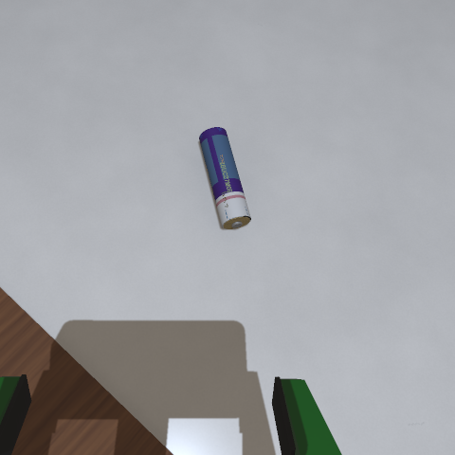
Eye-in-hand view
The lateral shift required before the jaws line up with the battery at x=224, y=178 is 0.03 m to the right.
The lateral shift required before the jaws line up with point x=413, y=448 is 0.10 m to the right.
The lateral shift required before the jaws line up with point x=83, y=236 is 0.04 m to the left.
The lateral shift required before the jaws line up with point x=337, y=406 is 0.07 m to the right.
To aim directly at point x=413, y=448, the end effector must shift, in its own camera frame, down.
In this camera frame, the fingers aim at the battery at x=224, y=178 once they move up.
